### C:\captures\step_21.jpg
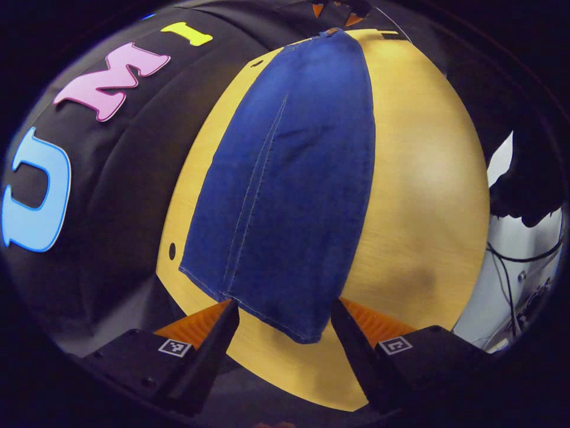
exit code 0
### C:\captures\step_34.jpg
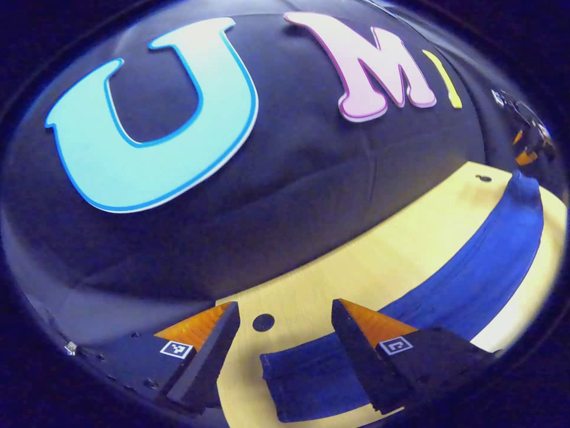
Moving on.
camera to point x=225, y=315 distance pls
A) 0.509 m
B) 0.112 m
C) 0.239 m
B

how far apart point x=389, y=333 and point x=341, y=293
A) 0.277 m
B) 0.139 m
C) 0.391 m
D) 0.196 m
A

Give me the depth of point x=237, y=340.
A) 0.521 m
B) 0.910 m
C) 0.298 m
C

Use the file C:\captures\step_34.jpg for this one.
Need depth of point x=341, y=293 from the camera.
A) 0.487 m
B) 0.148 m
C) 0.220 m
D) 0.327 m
D

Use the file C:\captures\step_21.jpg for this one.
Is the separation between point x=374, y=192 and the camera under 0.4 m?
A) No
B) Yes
B

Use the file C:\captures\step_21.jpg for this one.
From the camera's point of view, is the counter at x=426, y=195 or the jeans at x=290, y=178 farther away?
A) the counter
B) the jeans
B

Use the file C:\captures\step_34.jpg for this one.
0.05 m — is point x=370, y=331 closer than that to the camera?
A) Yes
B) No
B

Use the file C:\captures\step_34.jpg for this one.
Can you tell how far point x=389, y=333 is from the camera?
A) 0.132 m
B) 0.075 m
B

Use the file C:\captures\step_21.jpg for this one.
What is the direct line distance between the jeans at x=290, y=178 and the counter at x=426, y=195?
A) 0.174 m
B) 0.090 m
A

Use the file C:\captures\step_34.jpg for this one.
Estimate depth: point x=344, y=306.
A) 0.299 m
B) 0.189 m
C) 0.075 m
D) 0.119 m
D

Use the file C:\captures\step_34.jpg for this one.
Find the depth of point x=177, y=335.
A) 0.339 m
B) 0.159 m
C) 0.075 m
C

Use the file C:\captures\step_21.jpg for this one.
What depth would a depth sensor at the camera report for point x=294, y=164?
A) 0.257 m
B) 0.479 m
A

